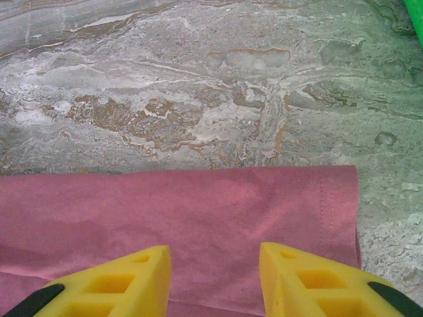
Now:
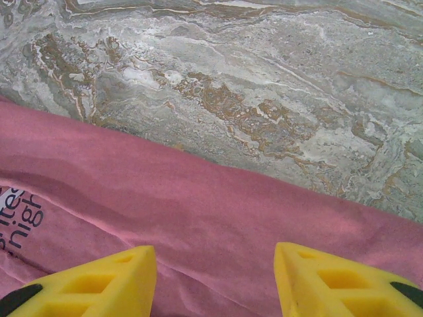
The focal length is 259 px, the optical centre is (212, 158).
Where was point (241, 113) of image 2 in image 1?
[132, 120]
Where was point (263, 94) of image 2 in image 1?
[147, 96]
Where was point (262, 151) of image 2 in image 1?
[159, 148]
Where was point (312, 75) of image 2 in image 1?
[186, 63]
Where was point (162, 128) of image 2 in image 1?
[64, 158]
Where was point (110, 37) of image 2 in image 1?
out of view
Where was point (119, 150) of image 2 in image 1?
[26, 192]
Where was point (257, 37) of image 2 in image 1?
[129, 46]
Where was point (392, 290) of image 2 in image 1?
on the gripper
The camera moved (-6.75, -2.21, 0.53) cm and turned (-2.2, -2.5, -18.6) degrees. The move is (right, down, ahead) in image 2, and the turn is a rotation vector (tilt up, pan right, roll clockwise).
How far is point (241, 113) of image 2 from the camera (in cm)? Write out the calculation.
Same point in image 1: (132, 120)
Lens distortion: small
Without the rotation = (132, 120) rotated by (2.2, 2.5, 18.6) degrees = (161, 89)
Disparity in x = 161 - 241 = -80 px
Pixels from centre = 161 - 212 = -51 px
Depth = (focal length * move right - pixels from centre * move ahead) / disparity = (259 * (-6.75) - (-51) * 0.53) / (-80) = (-1748.25 - (-27.03)) / (-80) = -1721.22 / (-80) = 21.5 cm
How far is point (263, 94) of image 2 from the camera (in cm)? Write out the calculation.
Same point in image 1: (147, 96)
Lens distortion: small
Without the rotation = (147, 96) rotated by (2.2, 2.5, 18.6) degrees = (183, 70)
Disparity in x = 183 - 263 = -80 px
Pixels from centre = 183 - 212 = -29 px
Depth = (focal length * move right - pixels from centre * move ahead) / disparity = (259 * (-6.75) - (-29) * 0.53) / (-80) = (-1748.25 - (-15.37)) / (-80) = -1732.88 / (-80) = 21.7 cm
